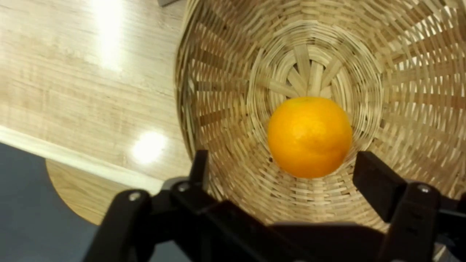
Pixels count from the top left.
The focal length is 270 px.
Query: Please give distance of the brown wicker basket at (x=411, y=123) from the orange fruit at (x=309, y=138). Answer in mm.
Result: About 77 mm apart.
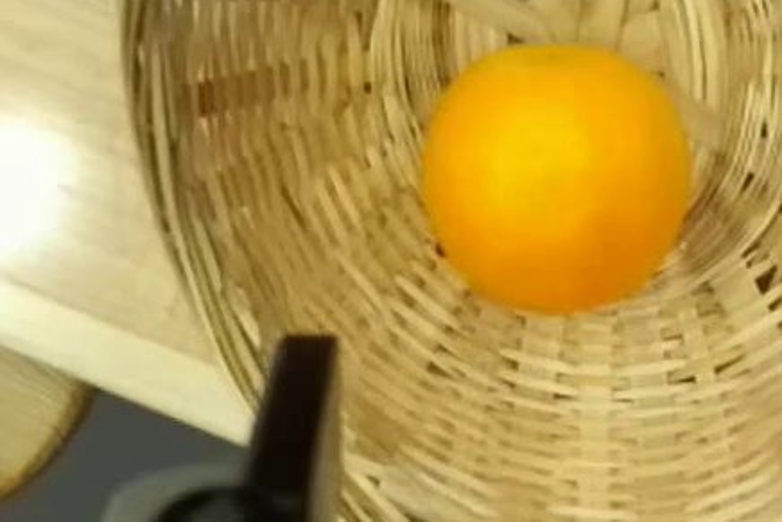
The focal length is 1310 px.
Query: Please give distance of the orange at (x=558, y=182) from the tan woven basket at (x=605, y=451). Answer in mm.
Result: About 77 mm apart.
